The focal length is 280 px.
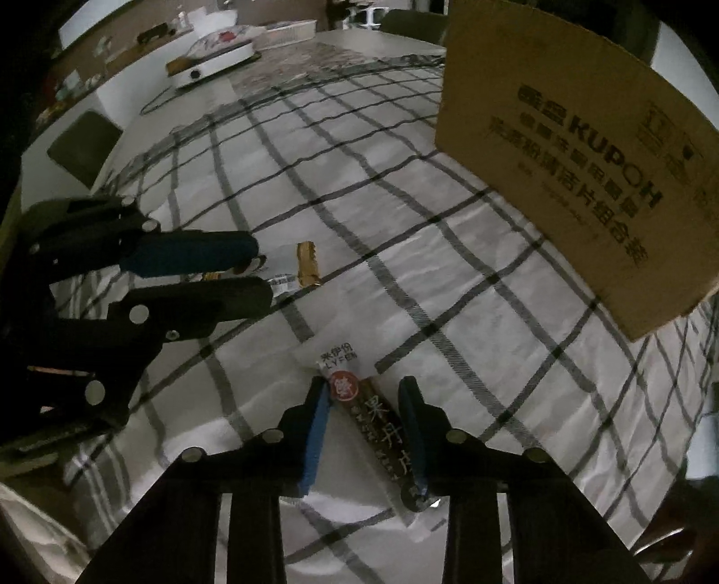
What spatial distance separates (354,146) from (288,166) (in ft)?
0.194

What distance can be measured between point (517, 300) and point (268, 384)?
0.143 metres

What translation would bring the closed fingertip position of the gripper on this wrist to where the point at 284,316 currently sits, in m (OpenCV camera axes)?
(-0.043, -0.033, 0.014)

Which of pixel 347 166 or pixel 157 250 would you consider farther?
pixel 347 166

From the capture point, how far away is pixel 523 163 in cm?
14.2

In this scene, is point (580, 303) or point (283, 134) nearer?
point (580, 303)

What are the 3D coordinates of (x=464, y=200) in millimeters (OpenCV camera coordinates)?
(71, -78, 177)

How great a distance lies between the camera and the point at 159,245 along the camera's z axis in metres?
0.082

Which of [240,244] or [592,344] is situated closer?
[240,244]

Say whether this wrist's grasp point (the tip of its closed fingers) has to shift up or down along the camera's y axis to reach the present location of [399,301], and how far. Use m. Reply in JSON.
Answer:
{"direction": "up", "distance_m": 0.041}

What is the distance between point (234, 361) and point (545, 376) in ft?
0.546

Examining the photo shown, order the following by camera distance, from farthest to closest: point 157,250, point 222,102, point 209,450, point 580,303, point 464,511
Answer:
point 222,102 → point 580,303 → point 209,450 → point 157,250 → point 464,511

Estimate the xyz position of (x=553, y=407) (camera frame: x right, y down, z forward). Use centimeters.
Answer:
(10.1, 5.2, 11.6)

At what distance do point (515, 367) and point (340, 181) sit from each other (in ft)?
0.553

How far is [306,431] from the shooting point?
7.9 centimetres

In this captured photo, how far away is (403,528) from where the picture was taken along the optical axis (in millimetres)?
95

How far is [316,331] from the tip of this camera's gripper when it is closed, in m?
0.037

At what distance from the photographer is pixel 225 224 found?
17.5 centimetres

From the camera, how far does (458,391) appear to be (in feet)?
0.408

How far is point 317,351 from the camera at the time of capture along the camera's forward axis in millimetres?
134

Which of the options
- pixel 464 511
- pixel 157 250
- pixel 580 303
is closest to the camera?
pixel 464 511

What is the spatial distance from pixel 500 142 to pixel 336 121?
16.7cm

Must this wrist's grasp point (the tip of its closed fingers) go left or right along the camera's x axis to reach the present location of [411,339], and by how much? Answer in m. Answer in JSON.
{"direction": "right", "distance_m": 0.023}

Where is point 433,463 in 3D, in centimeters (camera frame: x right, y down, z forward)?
(1.9, 4.2, 6.7)

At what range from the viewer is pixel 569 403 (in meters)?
0.116

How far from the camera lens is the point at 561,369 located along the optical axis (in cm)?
12.5

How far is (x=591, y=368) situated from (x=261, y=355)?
0.623 feet
